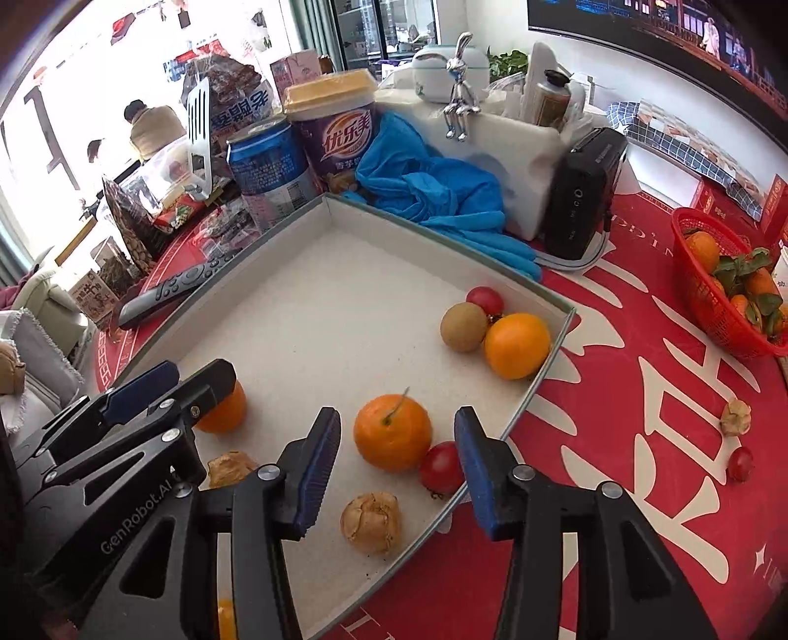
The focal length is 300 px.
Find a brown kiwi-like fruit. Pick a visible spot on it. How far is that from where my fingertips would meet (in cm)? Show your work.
Where the fingertips would meet: at (399, 419), depth ≈ 12.9 cm
Brown kiwi-like fruit: at (463, 325), depth ≈ 15.5 cm
Ahead = object depth - fingertip depth = 15.5 - 12.9 = 2.6 cm
Right of the fingertips ≈ 3.4 cm
Down from the fingertips ≈ -4.2 cm
Distance = √(ahead² + right² + down²) = √(2.6² + 3.4² + (-4.2)²) = 6.0 cm
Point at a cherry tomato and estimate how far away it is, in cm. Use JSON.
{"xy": [488, 299], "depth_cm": 16.9}
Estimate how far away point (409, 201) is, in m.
0.218
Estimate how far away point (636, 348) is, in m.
0.160
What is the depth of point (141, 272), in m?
0.345
